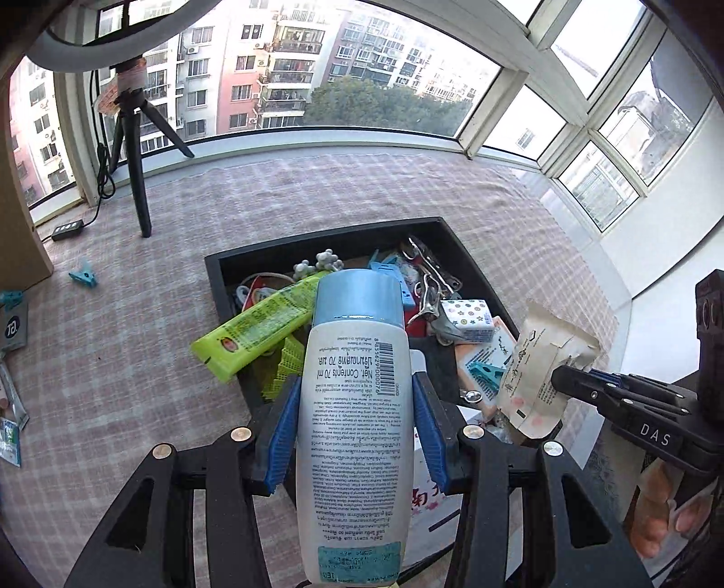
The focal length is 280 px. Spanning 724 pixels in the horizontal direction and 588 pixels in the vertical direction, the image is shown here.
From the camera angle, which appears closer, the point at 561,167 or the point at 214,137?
the point at 214,137

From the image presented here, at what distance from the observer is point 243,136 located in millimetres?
394

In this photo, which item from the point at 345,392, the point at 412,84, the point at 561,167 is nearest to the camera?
the point at 345,392

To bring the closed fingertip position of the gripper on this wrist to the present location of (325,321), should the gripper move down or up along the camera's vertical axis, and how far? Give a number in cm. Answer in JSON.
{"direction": "up", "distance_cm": 2.8}

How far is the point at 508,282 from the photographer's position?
1.460ft

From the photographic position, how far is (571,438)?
1.089 feet

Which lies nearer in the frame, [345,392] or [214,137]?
[345,392]

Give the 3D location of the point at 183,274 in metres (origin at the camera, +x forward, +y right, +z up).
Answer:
(0.270, -0.199, 0.036)

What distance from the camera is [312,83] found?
0.37m

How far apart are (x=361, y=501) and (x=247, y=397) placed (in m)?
0.14

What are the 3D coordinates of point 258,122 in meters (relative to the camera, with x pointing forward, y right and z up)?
(0.391, -0.177, 0.326)

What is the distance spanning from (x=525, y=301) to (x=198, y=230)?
0.53 meters

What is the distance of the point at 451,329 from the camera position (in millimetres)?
263

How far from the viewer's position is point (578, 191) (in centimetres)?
95.7

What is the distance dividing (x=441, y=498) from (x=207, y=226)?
1.266 feet

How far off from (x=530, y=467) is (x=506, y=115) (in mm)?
981

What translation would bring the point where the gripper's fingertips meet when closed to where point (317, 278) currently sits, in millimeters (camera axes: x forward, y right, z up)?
(133, -39, 62)

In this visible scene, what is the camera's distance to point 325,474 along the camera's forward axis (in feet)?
0.28

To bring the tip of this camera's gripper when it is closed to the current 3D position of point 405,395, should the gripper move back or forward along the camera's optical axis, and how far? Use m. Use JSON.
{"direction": "back", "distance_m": 0.026}

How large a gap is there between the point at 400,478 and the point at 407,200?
455 millimetres

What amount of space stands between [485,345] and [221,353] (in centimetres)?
26.5

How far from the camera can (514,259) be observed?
0.49 m

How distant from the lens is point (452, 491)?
62 mm

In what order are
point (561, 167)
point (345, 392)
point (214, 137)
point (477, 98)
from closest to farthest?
point (345, 392) → point (214, 137) → point (477, 98) → point (561, 167)

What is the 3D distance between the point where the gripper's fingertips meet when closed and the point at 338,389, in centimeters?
3.3

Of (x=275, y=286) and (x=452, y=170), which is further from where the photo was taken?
(x=452, y=170)

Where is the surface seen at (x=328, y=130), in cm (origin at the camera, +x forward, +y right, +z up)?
(47.8, -5.9, 35.6)
